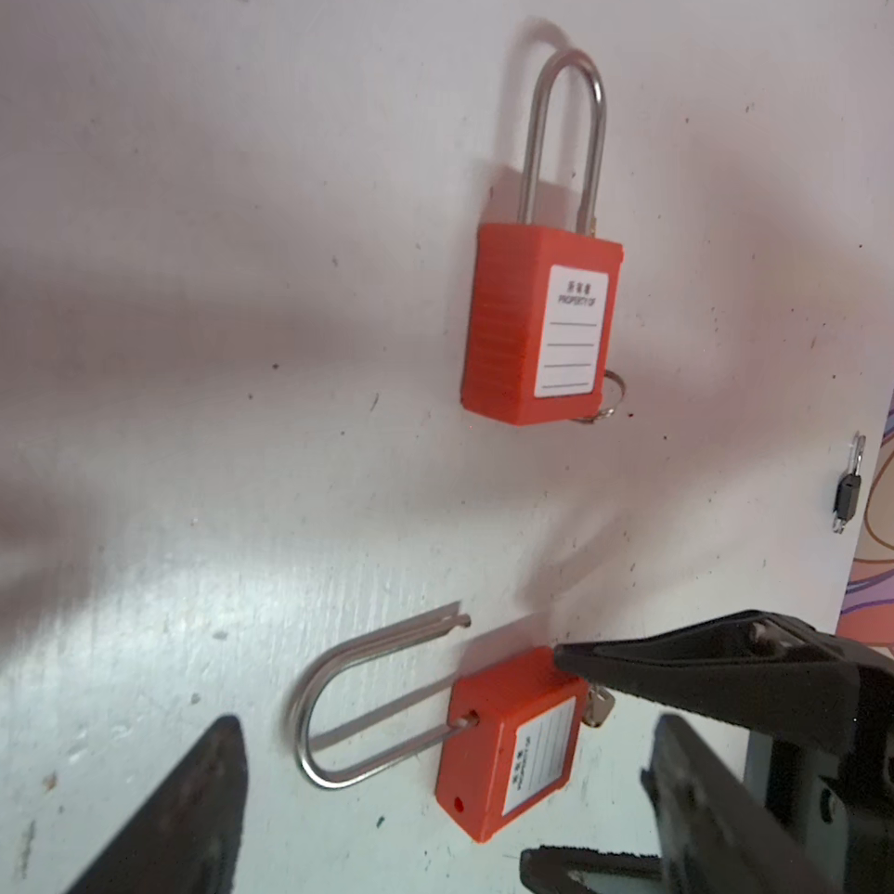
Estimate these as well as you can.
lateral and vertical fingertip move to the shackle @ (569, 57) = 3.5 centimeters right; 9.0 centimeters up
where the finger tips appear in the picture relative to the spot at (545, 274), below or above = below
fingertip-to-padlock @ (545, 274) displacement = 2.5 centimeters right; 4.7 centimeters up; 8.2 centimeters forward
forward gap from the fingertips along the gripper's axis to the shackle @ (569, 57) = 12.5 centimeters
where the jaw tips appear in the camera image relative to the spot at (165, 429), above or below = below
